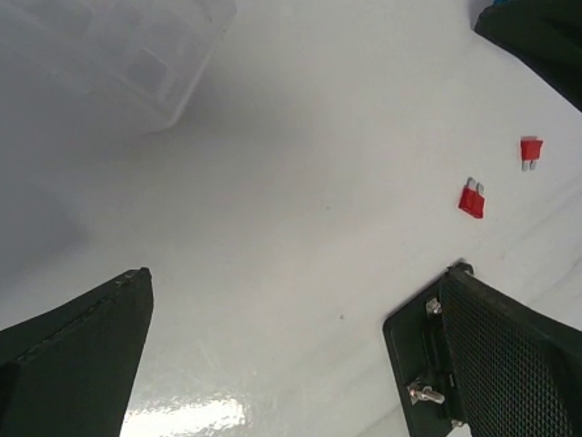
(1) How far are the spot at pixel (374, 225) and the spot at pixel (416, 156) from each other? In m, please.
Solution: Around 0.043 metres.
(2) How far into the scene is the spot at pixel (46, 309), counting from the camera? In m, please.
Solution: Around 0.159 metres.
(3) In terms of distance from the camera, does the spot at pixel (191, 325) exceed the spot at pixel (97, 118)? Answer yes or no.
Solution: Yes.
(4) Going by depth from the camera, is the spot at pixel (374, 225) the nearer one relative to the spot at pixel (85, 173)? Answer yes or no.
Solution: No.
